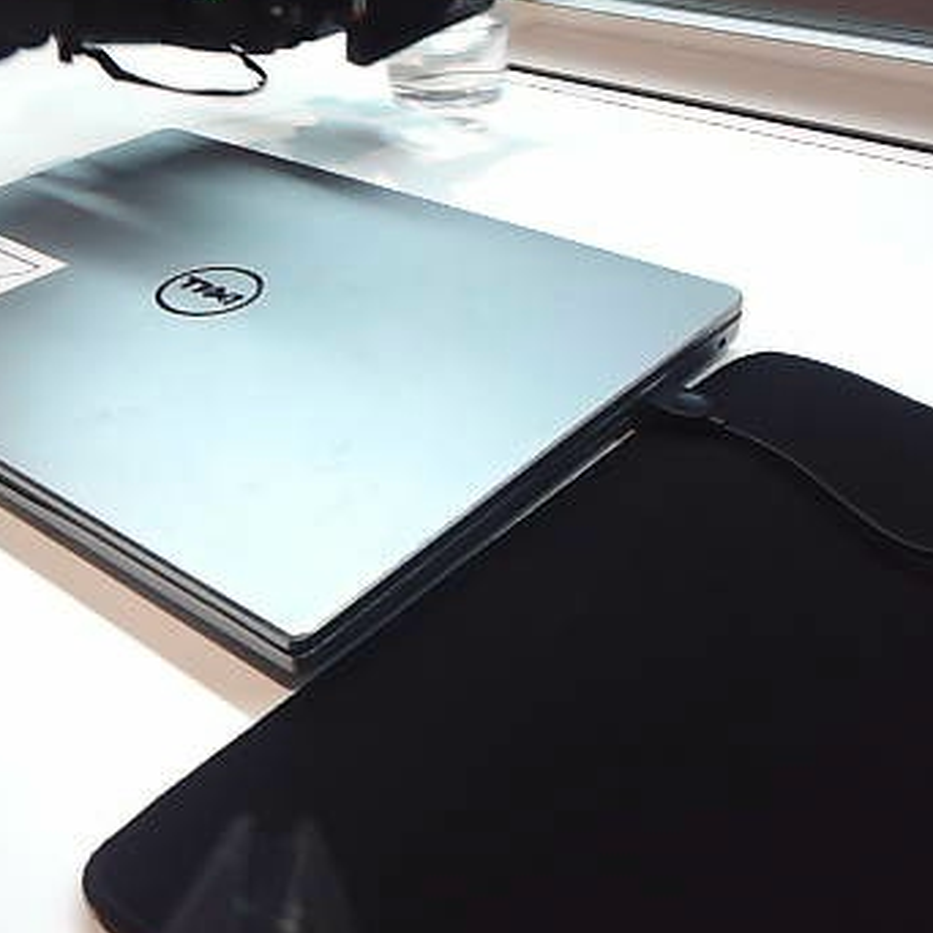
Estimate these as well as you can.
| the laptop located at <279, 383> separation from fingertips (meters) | 0.31 |
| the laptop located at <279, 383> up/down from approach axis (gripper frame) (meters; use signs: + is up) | -0.13 |
